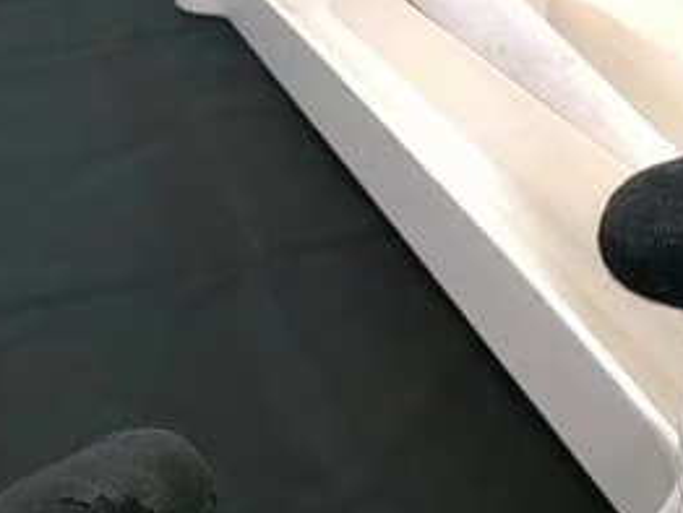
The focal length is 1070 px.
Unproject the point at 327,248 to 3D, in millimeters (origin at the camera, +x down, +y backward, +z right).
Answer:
(-2, -371, -4)

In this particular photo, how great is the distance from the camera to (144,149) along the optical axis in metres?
0.45

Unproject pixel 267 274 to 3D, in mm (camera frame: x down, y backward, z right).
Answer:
(7, -363, -24)

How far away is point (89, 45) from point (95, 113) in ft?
0.22

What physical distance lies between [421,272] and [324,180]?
0.08 meters

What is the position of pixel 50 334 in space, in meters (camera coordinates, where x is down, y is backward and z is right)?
(0.025, -0.343, -0.089)

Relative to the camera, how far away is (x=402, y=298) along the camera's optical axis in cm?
34.1

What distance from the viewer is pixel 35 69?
537 mm

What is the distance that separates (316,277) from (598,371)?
0.480ft

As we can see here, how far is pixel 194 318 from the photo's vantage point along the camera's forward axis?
1.130 feet

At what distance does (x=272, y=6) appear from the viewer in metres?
0.44

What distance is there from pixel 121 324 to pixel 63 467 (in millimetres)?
257

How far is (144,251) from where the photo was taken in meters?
0.38

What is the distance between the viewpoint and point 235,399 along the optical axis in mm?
306

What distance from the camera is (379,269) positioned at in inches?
14.02

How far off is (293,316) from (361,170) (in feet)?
0.21

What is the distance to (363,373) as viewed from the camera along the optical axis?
310 mm
